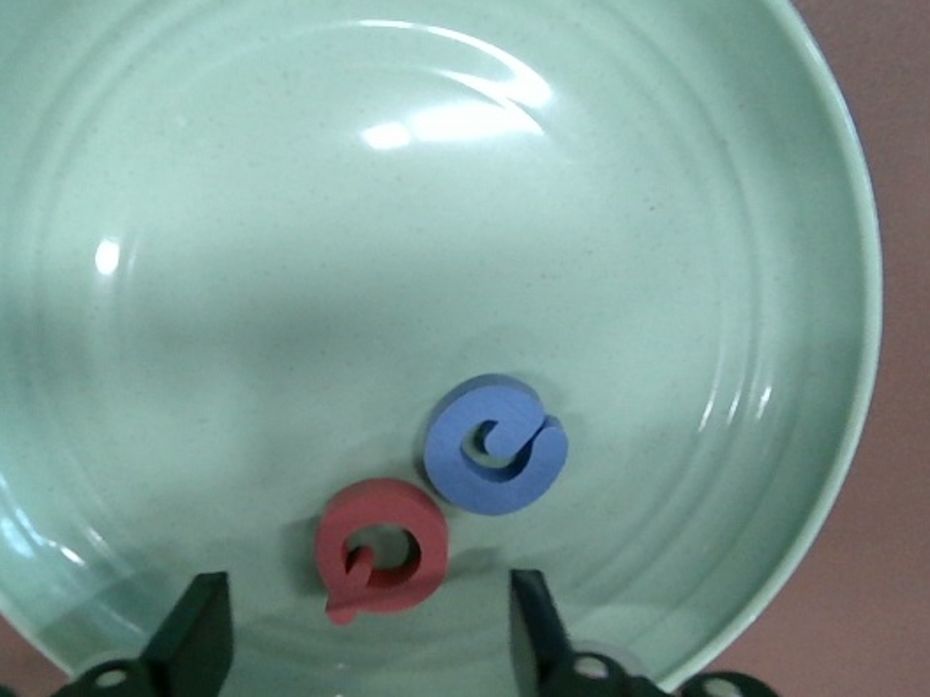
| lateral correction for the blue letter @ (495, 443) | right |
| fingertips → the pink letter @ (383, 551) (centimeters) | 1.2 |
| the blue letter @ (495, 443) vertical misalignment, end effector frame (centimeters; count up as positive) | 4.0 |
